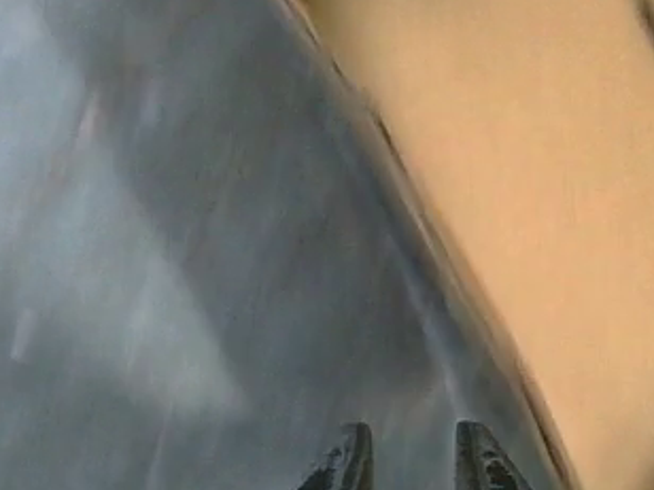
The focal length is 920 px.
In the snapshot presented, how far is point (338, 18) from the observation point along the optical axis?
145 millimetres

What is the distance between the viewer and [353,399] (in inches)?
5.72

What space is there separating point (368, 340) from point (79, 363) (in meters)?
0.044

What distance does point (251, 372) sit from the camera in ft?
0.458

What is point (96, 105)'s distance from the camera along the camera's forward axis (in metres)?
0.134

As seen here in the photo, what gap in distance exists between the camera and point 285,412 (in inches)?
5.56

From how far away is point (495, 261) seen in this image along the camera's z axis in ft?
0.512

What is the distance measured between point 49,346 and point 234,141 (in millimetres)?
40

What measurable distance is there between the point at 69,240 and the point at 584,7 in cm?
9.7

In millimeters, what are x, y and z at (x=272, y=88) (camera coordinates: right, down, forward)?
(-8, -23, 143)

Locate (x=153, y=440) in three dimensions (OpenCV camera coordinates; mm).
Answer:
(-25, 28, 134)

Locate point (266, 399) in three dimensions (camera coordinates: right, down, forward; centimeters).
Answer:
(-0.9, 2.4, 14.0)

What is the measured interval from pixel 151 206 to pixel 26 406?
3.3cm

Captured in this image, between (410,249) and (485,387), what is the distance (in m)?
0.028

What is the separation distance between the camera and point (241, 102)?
0.141m

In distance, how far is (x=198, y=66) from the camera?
0.456 feet

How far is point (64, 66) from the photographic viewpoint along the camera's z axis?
0.435 feet

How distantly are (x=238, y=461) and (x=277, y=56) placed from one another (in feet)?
0.202
